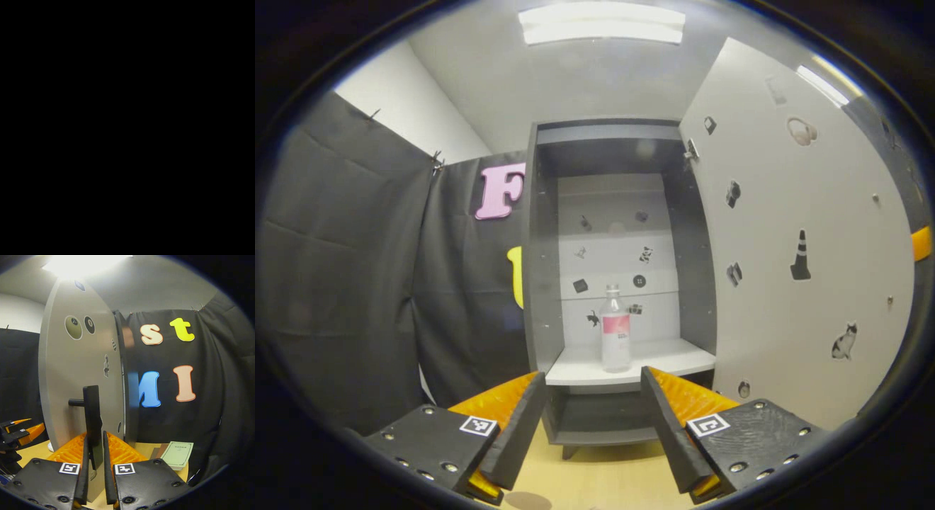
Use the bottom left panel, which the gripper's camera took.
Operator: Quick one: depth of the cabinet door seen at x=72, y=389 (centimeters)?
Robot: 13.0 cm
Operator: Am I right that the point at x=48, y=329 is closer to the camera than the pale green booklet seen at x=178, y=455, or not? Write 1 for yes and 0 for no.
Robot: 1
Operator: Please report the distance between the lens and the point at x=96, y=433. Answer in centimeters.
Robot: 11.7 cm
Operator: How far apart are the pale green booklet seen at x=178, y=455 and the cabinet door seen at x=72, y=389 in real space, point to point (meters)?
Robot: 0.641 m
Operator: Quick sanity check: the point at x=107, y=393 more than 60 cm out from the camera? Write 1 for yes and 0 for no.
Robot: 0
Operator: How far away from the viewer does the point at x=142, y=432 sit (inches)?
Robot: 34.4 in
